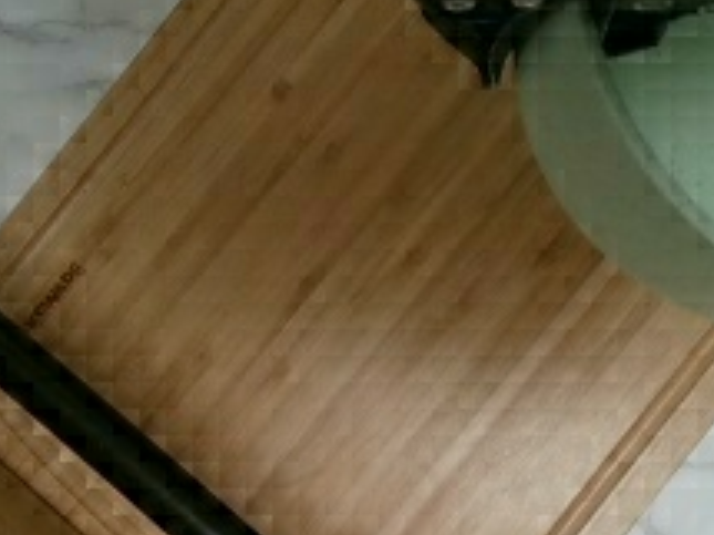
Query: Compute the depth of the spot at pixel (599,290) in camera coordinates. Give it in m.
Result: about 0.448 metres
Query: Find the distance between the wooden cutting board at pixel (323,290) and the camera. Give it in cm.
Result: about 45.5 centimetres
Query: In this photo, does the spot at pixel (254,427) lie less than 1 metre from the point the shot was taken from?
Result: yes
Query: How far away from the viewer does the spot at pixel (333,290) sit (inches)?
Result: about 17.9 inches
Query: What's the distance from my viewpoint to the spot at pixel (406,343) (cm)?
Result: about 45.1 centimetres
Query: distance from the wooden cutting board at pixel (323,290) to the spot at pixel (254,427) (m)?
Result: about 0.067 metres
